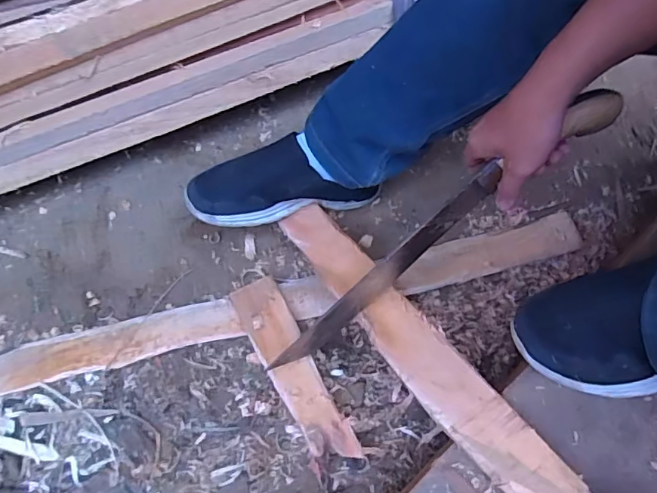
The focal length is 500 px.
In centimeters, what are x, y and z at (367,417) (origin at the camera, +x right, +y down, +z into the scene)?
(5.0, 21.5, 64.1)

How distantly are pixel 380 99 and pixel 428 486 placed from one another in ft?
1.243

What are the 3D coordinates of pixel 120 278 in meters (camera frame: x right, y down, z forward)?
(-0.281, 0.043, 0.692)

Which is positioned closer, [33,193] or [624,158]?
[33,193]

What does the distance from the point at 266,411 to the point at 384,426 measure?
14.9 centimetres

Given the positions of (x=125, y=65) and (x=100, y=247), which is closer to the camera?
(x=125, y=65)

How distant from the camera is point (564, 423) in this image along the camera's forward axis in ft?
1.520

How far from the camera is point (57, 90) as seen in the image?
0.555m

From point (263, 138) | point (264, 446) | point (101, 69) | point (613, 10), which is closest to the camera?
point (613, 10)

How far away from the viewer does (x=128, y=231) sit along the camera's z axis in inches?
26.78

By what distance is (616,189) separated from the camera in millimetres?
744

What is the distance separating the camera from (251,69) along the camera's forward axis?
1.984 ft

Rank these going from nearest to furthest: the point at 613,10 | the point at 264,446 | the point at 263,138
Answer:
the point at 613,10
the point at 264,446
the point at 263,138

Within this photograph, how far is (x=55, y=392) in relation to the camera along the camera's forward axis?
25.71 inches

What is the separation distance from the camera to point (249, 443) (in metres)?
0.643

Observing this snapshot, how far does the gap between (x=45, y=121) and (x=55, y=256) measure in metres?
0.195

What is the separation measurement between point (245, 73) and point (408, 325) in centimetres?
35.7

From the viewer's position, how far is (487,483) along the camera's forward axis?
1.452 feet

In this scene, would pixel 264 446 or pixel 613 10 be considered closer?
pixel 613 10

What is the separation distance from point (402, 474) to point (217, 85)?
1.692 feet

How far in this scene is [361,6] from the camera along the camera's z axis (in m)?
0.602

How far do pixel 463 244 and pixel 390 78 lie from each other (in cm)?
29.9

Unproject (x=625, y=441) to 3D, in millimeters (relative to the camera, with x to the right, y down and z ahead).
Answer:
(271, 177, 452)
